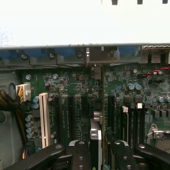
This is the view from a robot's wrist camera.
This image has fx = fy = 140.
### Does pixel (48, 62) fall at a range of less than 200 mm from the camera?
Yes

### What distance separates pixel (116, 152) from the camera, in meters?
0.091 m

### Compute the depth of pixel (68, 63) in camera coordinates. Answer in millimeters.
110 mm

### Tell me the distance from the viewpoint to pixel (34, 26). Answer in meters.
0.061 m

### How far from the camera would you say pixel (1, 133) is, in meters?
0.176 m

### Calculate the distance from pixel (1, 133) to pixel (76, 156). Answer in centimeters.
13.5 cm

